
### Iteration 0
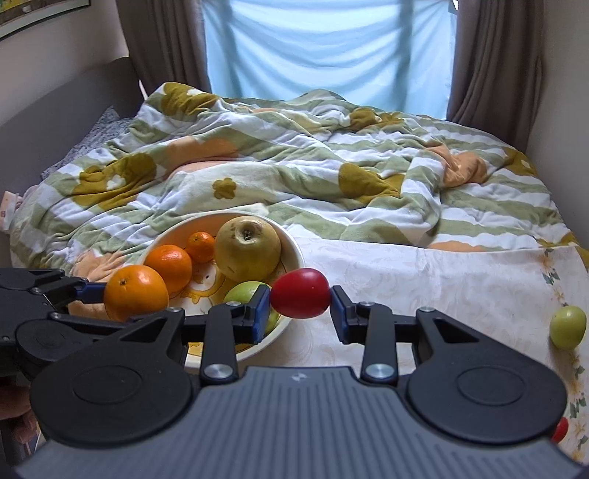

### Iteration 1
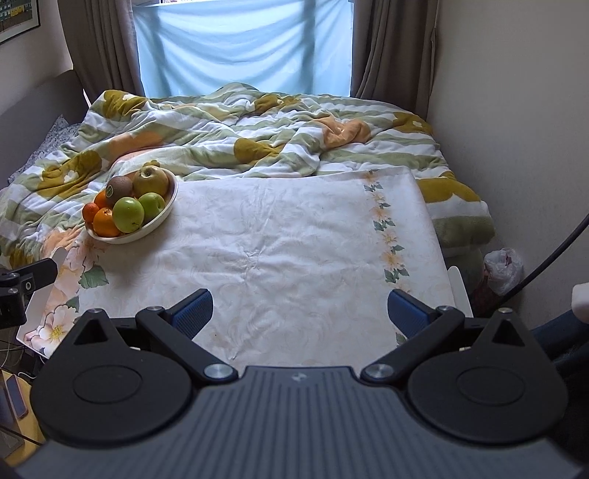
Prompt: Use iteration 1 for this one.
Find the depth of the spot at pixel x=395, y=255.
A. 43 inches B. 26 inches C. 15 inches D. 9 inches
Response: C

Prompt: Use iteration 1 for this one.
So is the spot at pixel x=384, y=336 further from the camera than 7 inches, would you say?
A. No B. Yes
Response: B

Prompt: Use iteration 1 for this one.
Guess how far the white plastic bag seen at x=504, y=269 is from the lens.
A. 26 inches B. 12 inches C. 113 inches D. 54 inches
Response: A

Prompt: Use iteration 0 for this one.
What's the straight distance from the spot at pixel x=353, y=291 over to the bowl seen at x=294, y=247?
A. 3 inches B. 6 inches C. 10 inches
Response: A

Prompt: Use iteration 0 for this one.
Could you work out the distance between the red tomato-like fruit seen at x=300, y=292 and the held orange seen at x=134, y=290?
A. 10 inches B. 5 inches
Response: B

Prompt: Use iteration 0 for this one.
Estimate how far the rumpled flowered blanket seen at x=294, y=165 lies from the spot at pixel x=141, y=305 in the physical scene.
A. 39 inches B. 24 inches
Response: B

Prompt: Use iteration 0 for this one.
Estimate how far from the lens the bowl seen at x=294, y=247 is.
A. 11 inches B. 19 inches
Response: A

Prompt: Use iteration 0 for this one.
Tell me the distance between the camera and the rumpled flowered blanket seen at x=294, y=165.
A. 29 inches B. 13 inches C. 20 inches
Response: A

